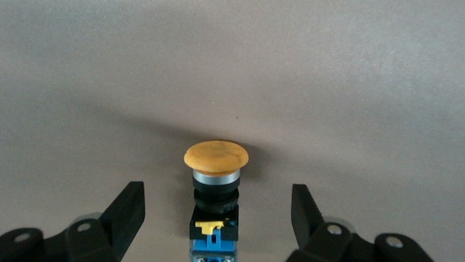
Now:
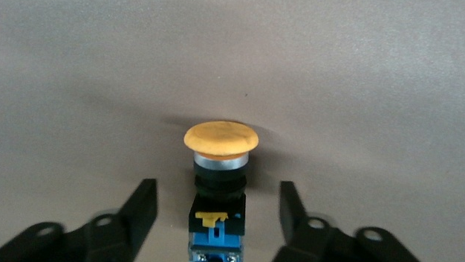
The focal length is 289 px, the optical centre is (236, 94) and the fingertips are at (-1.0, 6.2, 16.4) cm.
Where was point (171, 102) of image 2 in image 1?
[166, 112]
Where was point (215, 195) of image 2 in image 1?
[212, 207]
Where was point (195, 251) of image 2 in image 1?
[195, 256]
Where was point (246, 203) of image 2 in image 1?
[239, 212]
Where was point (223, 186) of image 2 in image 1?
[219, 198]
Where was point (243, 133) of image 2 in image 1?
[235, 152]
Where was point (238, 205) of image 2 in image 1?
[232, 215]
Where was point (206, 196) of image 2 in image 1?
[204, 207]
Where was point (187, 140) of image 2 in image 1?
[187, 159]
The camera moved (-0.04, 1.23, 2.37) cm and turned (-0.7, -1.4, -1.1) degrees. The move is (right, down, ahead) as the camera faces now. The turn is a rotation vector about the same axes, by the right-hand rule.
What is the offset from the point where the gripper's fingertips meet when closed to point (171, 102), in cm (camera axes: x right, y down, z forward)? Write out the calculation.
In image 1: (166, 112)
Lens distortion: small
Without the rotation = (166, 112) rotated by (0.7, 1.4, 1.1) degrees = (173, 107)
Disparity in y = 107 - 102 = 5 px, too small to triangulate
Depth ~ 16.9 cm
Right of the camera = (x - centre x) * depth / focal length = (171 - 236) * 16.9 / 289 = -3.8 cm
Down from the camera = (y - centre y) * depth / focal length = (102 - 94) * 16.9 / 289 = 0.5 cm
From the fingertips = (right, down, depth) - fingertips = (-3.8, 0.5, 16.9) - (-1.0, 6.2, 16.4) = (-2.8, -5.7, 0.5) cm
Between the fingers? no
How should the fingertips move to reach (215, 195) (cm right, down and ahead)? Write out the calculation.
In image 1: (212, 207)
Lens distortion: small
Without the rotation = (212, 207) rotated by (0.7, 1.4, 1.1) degrees = (217, 202)
Disparity in y = 202 - 195 = 7 px, too small to triangulate
Depth ~ 14.5 cm
Right of the camera = (x - centre x) * depth / focal length = (215 - 236) * 14.5 / 289 = -1.1 cm
Down from the camera = (y - centre y) * depth / focal length = (195 - 94) * 14.5 / 289 = 5.1 cm
From the fingertips = (right, down, depth) - fingertips = (-1.1, 5.1, 14.5) - (-1.0, 6.2, 16.4) = (-0.1, -1.1, -1.9) cm
Between the fingers? maybe
